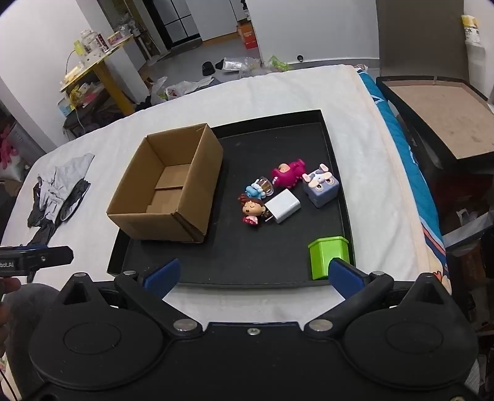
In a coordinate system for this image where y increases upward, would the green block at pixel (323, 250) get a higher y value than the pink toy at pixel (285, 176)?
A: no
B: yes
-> A
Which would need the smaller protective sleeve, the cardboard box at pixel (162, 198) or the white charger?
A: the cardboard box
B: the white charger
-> B
